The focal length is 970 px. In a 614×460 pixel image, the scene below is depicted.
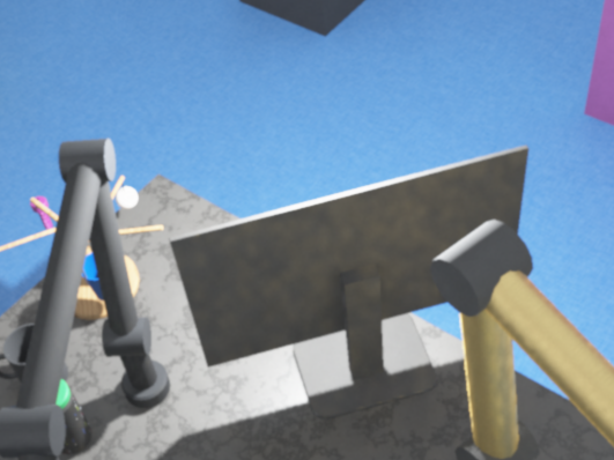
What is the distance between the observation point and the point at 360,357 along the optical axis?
5.259 ft

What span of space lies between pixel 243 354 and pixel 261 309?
11.4cm

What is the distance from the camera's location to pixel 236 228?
4.357 feet

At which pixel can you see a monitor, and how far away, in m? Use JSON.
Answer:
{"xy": [344, 279], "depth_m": 1.452}

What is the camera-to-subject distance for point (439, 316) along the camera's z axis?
2.463 m

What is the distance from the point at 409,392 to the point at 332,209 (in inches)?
16.87

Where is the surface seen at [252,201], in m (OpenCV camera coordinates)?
(-0.156, -0.081, 2.771)

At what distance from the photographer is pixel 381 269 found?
4.874 ft

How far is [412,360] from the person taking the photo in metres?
1.667

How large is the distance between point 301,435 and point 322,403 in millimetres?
64

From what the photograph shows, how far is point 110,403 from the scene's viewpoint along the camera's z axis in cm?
167.0

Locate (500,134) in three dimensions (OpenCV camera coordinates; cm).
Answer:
(56.5, -27.9, 286.0)

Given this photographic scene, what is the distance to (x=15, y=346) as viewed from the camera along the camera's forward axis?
1.676 m

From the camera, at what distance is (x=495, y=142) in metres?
2.840
